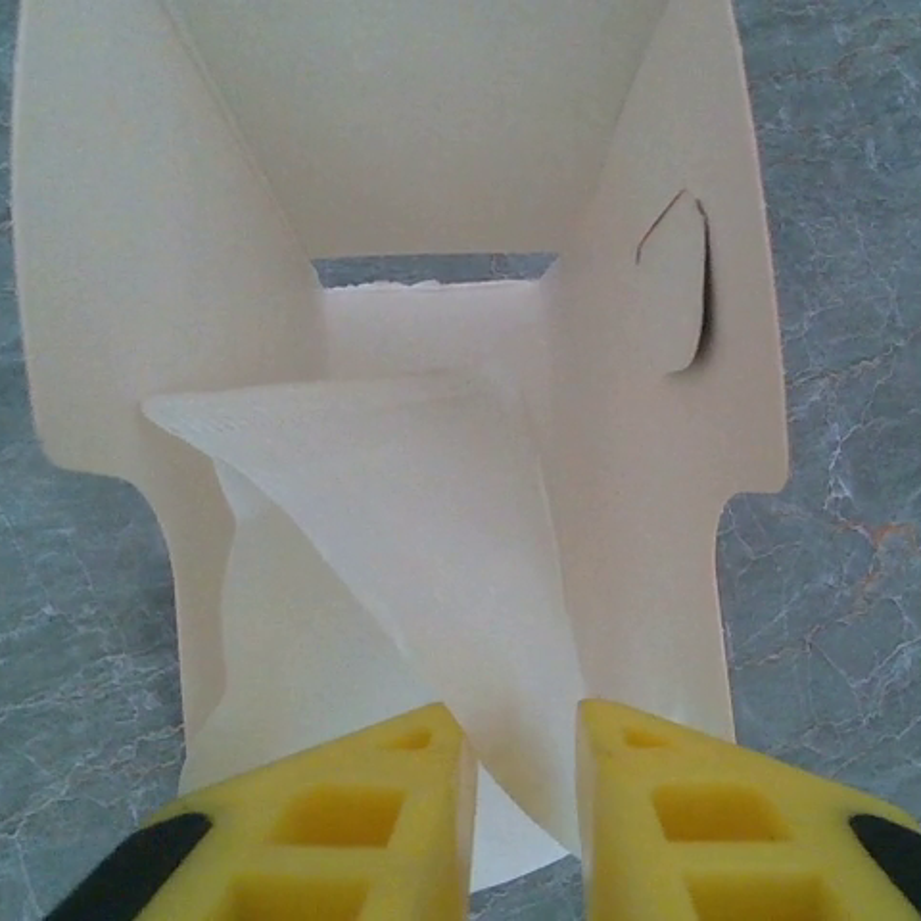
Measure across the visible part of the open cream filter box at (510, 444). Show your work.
Real size ≈ 6.6 cm
Edge pixels: (43, 444), (787, 444)
Size in pixels = 787 - 43 = 744 px
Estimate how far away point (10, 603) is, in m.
0.155
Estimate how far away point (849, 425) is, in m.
0.223
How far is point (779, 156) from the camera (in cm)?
22.4
